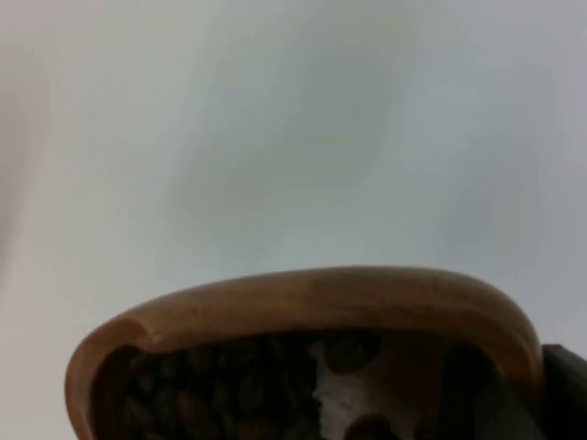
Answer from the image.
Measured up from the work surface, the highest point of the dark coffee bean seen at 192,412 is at 6.8 in.
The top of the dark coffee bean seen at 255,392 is 6.7 in above the work surface.
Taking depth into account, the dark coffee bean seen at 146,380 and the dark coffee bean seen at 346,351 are 1.7 in apart.
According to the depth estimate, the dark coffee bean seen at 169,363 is 4.7 in from the camera.
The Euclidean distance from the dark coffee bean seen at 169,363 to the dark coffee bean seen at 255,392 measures 0.8 in.
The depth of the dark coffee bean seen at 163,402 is 4.8 in.
